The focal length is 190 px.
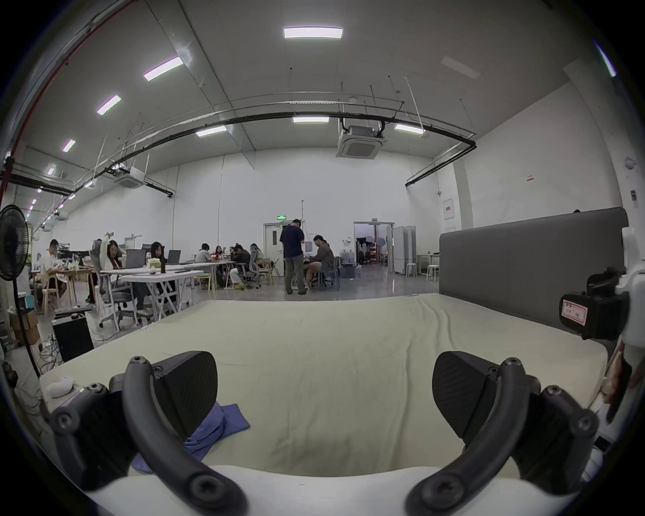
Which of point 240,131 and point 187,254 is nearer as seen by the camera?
point 240,131

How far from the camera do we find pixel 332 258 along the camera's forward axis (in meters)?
4.414

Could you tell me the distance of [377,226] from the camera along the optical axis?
26.329 feet

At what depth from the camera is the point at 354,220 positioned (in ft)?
24.191

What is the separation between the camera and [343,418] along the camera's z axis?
0.318 m

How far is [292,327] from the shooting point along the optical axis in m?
0.902

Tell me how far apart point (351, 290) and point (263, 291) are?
7.017 ft

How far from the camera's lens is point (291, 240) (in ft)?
12.982

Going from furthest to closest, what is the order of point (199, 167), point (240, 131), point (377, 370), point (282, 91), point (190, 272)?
point (199, 167) → point (240, 131) → point (282, 91) → point (190, 272) → point (377, 370)

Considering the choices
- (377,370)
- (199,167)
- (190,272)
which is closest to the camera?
(377,370)

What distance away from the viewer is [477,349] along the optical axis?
1.608 ft

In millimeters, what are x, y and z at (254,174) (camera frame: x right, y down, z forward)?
(-2781, -3442, 6996)

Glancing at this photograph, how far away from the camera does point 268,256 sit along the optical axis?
7.175 metres

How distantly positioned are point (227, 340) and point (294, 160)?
7783 mm

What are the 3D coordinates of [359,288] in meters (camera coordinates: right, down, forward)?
(0.936, 0.758, 4.740)

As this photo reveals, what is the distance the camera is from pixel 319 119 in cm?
514.9

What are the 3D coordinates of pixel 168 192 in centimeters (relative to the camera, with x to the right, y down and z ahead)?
(-679.8, -292.1, 628.7)

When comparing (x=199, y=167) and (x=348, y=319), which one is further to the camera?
(x=199, y=167)

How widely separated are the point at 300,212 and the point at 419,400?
23.885 feet

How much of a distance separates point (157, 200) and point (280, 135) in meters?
6.519

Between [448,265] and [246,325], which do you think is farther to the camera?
[448,265]

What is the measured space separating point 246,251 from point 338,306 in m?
3.974

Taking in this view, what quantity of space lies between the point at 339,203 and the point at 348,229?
3.604ft
